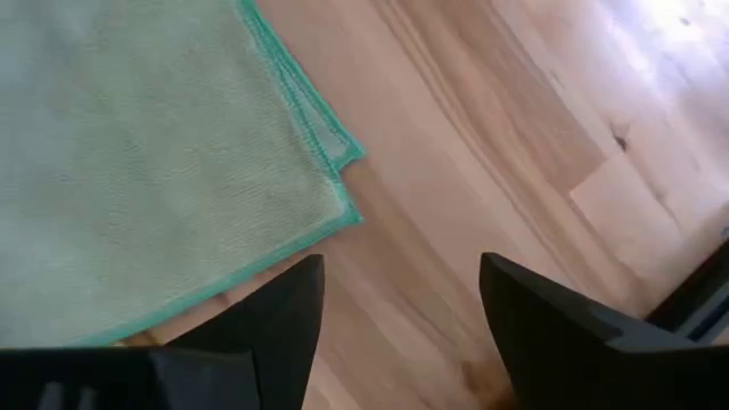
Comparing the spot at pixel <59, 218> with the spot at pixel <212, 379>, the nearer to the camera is the spot at pixel <212, 379>.
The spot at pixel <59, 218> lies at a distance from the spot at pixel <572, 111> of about 278 mm.
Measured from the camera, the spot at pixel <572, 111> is 217 mm away.
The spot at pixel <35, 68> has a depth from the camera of 176 mm.
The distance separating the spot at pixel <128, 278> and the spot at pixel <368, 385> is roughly 133 mm.
